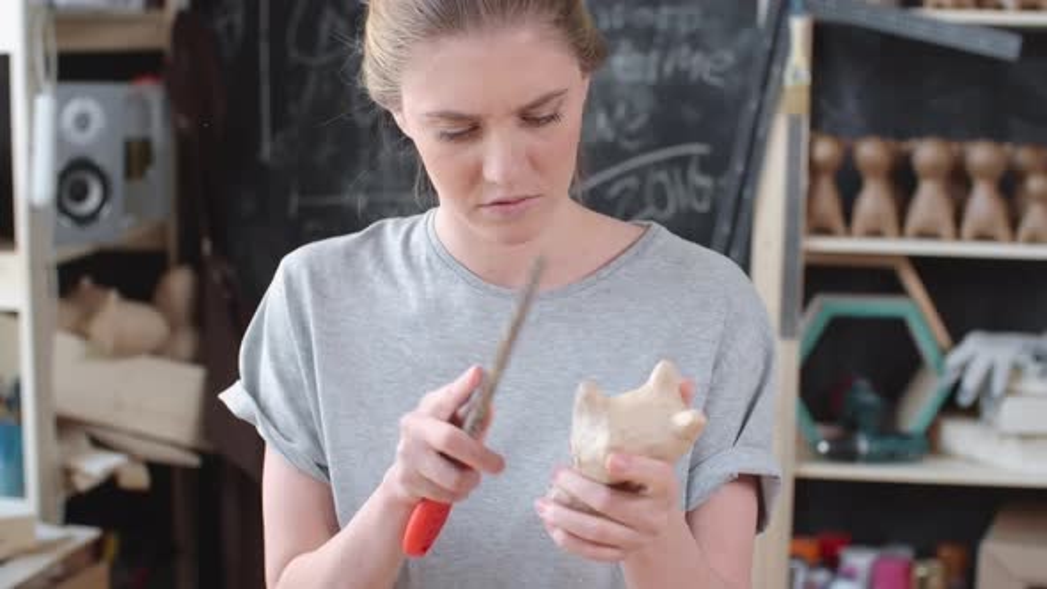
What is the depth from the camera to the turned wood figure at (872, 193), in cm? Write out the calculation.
Edge pixels: (874, 136), (874, 237)
Real size parallel to the image plane: about 17.5 cm
Apparent size = 237 - 136 = 101 px
Focal length: about 1470 px
Depth = focal length * real size / apparent size = 1470 * 17.5 / 101 = 254.7 cm
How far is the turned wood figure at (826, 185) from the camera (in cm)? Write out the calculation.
Edge pixels: (826, 134), (826, 235)
Real size parallel to the image plane: about 17.4 cm
Apparent size = 235 - 134 = 101 px
Depth = focal length * real size / apparent size = 1470 * 17.4 / 101 = 253.2 cm
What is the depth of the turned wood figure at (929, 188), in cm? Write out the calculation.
Edge pixels: (936, 137), (929, 238)
Real size parallel to the image plane: about 17.3 cm
Apparent size = sqrt((936 - 929)^2 + (238 - 137)^2) = 101 px
Depth = focal length * real size / apparent size = 1470 * 17.3 / 101 = 251.8 cm
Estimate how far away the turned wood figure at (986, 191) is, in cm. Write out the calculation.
Edge pixels: (986, 140), (986, 240)
Real size parallel to the image plane: about 17.1 cm
Apparent size = 240 - 140 = 100 px
Depth = focal length * real size / apparent size = 1470 * 17.1 / 100 = 251.4 cm
